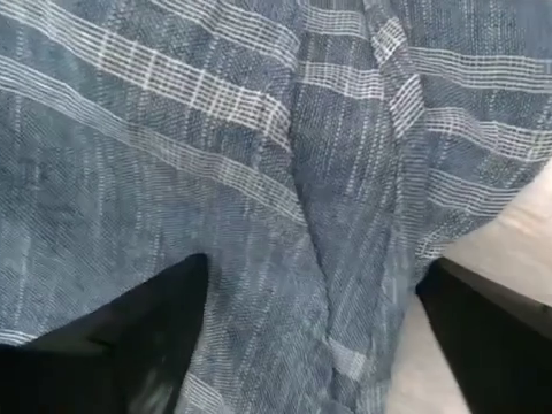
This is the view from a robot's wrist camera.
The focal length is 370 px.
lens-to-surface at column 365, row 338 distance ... 9.6 centimeters
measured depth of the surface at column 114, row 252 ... 10.8 centimeters
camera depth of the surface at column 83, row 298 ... 10.9 centimeters
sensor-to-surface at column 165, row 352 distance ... 7.6 centimeters
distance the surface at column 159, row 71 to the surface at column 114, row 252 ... 5.2 centimeters
